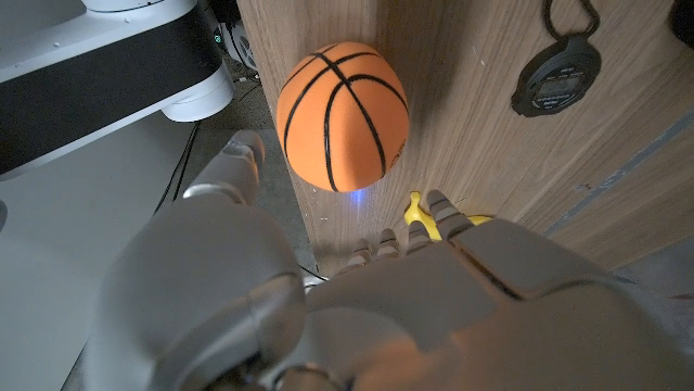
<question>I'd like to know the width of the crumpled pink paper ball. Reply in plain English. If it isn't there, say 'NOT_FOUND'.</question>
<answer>NOT_FOUND</answer>
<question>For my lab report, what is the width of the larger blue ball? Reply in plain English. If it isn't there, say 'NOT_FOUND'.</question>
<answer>NOT_FOUND</answer>
